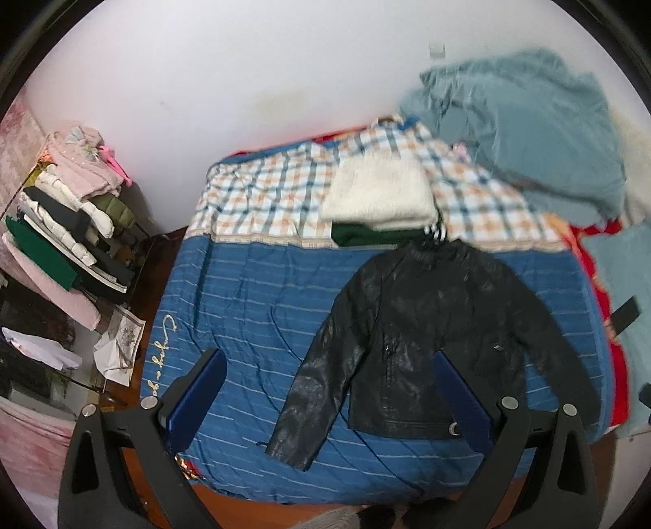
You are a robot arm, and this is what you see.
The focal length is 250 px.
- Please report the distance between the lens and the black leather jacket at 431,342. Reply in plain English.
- From the viewpoint of this photo, the black leather jacket at 431,342 is 64.2 cm away.
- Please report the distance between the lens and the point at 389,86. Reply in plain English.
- From the viewpoint of this photo, the point at 389,86 is 124.3 cm away.
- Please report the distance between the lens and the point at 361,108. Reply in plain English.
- From the viewpoint of this photo, the point at 361,108 is 141.0 cm away.
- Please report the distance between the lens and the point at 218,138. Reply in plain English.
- From the viewpoint of this photo, the point at 218,138 is 154.9 cm away.
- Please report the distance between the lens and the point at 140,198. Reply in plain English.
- From the viewpoint of this photo, the point at 140,198 is 191.0 cm away.
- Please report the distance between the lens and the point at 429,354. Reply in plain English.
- From the viewpoint of this photo, the point at 429,354 is 62.5 cm away.
